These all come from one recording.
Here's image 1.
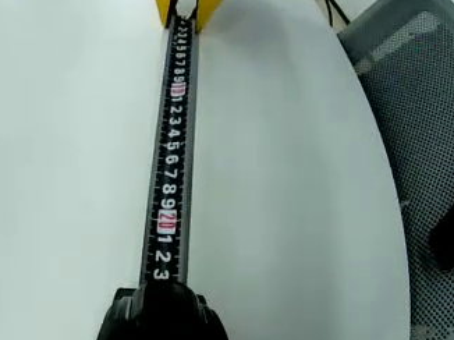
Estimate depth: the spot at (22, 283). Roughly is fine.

0.13 metres

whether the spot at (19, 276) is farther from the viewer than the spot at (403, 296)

No

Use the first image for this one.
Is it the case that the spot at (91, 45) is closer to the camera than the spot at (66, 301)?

No

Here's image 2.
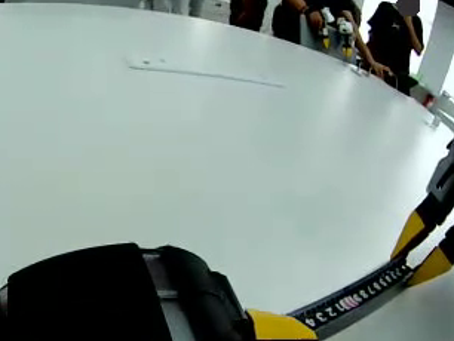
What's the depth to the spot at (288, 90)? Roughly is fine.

0.59 metres

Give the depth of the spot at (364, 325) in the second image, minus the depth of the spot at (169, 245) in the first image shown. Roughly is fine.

0.04 metres

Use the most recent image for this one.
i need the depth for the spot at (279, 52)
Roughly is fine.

0.97 metres

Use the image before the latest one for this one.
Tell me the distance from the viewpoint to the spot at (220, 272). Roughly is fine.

0.16 metres

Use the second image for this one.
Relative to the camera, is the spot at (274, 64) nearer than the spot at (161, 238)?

No

